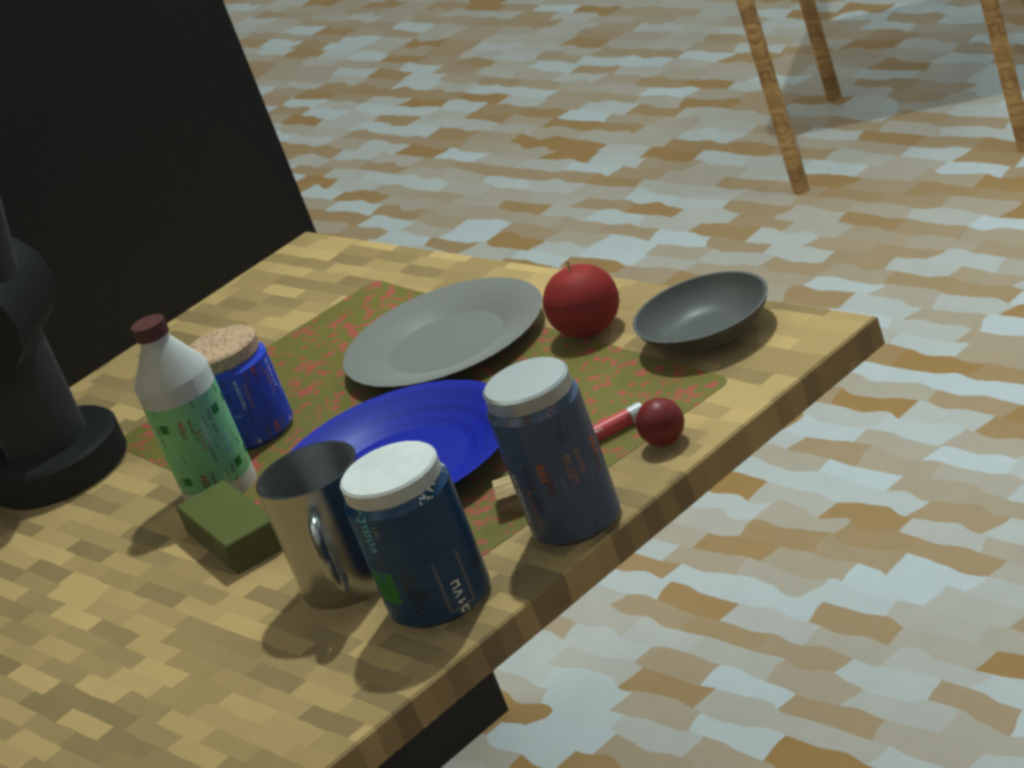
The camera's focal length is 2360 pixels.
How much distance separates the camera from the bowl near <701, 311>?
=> ~2.10 m.
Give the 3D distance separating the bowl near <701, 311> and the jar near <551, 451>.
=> ~0.36 m.
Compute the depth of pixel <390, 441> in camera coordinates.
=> ~2.08 m.
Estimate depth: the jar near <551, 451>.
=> ~1.79 m.
